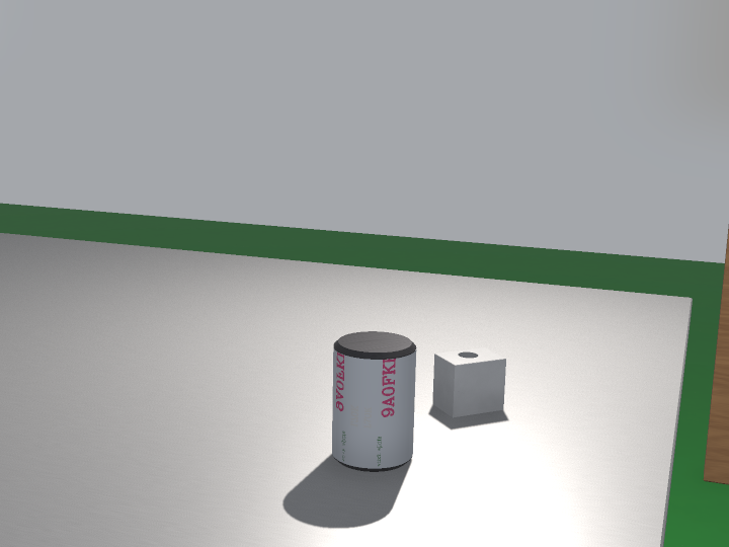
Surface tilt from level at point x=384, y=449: 90 deg
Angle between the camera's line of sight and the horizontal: 13 deg
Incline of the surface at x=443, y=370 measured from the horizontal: 90 deg
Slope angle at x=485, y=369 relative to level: 90 deg
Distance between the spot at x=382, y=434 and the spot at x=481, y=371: 18.6 centimetres
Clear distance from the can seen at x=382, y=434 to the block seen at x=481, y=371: 9.7 centimetres
